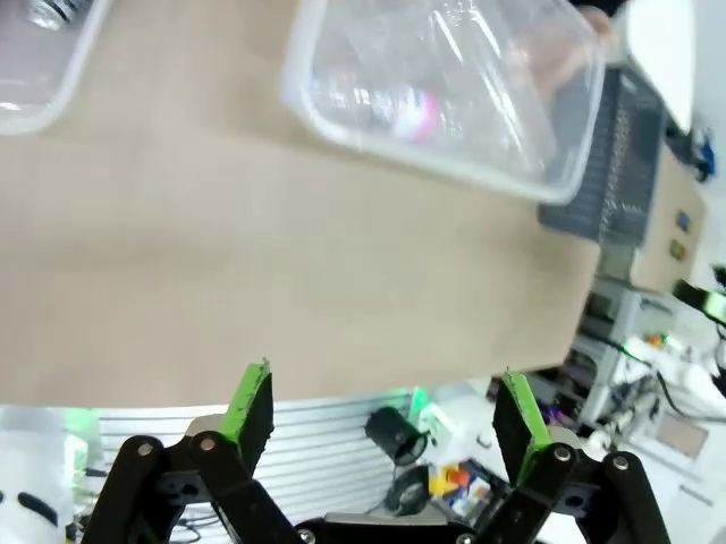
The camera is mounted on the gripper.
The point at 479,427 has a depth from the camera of 29.8 inches.
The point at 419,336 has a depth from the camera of 22.7 inches.
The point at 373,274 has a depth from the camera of 19.8 inches.
